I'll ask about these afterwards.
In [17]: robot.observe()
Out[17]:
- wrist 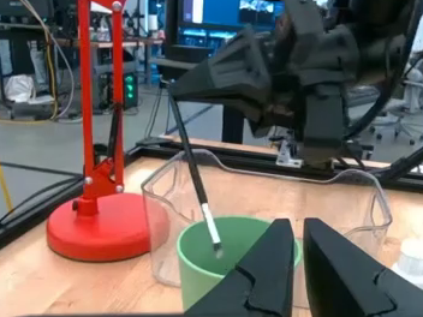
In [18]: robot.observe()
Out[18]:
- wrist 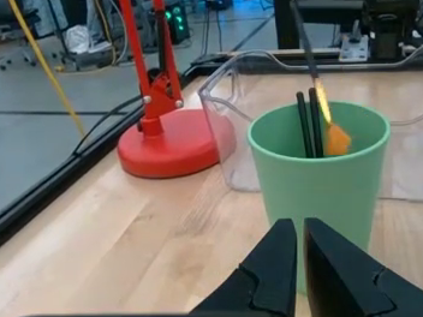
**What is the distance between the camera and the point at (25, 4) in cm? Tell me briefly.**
486.4 centimeters.

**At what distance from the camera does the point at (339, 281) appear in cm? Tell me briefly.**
6.9 centimeters or so.

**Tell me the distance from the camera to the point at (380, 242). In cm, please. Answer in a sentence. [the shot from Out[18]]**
The depth is 30.7 centimeters.

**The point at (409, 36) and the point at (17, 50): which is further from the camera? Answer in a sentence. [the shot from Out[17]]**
The point at (17, 50) lies farther out.

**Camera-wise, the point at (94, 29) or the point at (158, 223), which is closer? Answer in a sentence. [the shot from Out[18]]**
The point at (158, 223) is nearer the lens.

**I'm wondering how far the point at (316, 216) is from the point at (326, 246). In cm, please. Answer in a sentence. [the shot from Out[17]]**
I get 53.4 centimeters.

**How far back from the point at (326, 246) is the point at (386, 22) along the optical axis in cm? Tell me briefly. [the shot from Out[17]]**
Approximately 20.8 centimeters.

